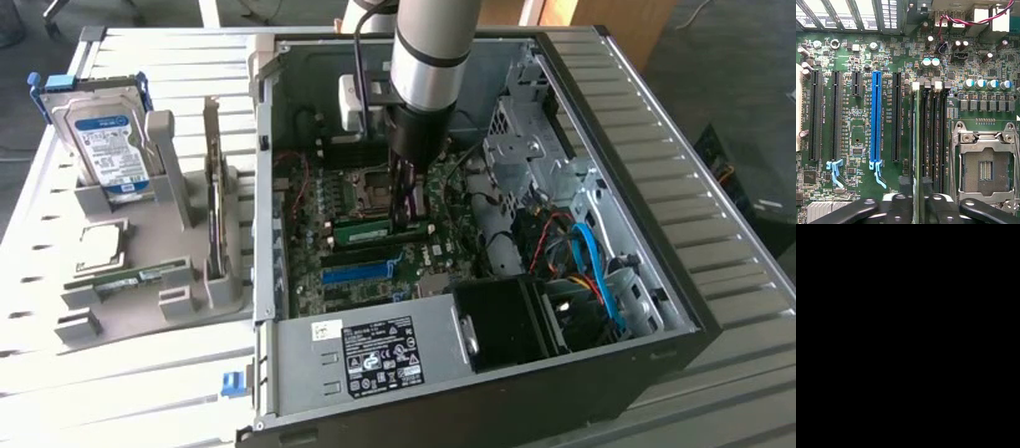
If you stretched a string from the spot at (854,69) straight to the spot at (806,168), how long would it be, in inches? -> 4.5 in.
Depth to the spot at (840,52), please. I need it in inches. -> 7.6 in.
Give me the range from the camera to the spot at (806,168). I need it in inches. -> 7.3 in.
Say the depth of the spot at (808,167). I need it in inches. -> 7.3 in.
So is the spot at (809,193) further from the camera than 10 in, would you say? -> No.
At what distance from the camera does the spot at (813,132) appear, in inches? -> 7.1 in.
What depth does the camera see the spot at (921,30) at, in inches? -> 7.7 in.
